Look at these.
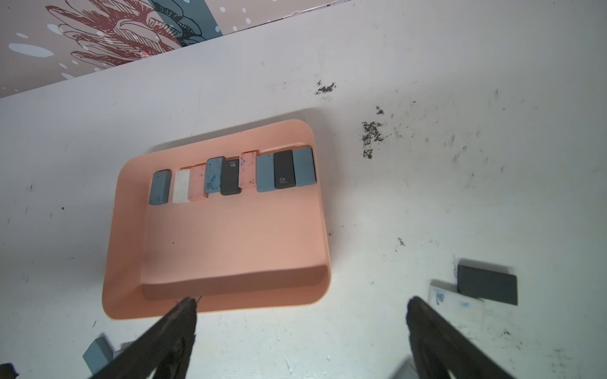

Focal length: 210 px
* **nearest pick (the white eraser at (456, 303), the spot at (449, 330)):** the spot at (449, 330)
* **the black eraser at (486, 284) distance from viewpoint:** 20.0 cm
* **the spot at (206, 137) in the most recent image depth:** 32.3 cm
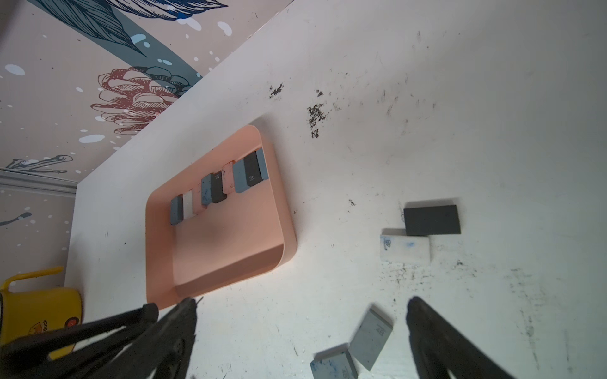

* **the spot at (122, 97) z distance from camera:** 49.0 cm
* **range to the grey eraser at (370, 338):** 20.7 cm
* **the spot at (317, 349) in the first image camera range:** 22.5 cm
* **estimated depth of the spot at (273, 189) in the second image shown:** 26.1 cm
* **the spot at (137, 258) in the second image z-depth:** 44.4 cm
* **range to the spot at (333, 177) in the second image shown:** 26.7 cm
